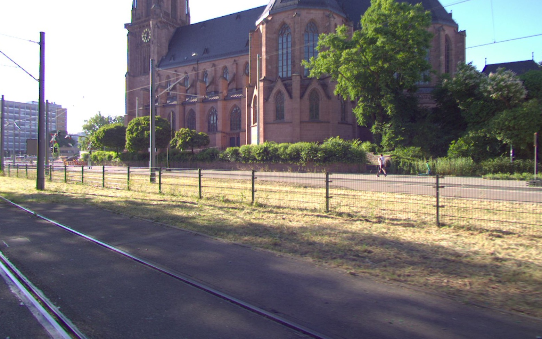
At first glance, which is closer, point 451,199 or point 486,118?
point 451,199

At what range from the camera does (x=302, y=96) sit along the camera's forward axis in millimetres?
43772

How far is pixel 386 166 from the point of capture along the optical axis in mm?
28652

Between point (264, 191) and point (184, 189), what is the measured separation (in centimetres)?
251

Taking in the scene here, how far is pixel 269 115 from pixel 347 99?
1078 cm

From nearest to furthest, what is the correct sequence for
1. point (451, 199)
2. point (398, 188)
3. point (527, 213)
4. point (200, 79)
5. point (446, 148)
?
point (527, 213) < point (451, 199) < point (398, 188) < point (446, 148) < point (200, 79)

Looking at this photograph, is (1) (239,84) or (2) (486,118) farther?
(1) (239,84)

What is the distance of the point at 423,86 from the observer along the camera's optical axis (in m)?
50.6

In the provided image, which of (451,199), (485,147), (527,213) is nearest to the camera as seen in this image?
(527,213)

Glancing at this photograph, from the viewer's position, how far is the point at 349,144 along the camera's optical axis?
33831mm

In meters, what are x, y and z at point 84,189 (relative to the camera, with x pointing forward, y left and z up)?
(10.36, 5.72, -0.61)

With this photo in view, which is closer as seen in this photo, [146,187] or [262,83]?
[146,187]

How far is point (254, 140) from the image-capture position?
39.4 meters

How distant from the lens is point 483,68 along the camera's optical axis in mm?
30771

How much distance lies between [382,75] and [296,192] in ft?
86.1

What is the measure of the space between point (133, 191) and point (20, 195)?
2870 millimetres

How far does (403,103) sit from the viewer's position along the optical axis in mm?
35925

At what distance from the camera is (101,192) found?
9.80 metres

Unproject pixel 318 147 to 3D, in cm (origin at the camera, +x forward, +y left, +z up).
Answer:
(3382, -451, 204)

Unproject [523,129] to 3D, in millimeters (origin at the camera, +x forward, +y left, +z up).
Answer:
(26883, -18775, 2940)

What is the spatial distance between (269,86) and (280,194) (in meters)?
37.6

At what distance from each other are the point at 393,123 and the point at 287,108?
14075mm

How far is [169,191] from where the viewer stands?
391 inches
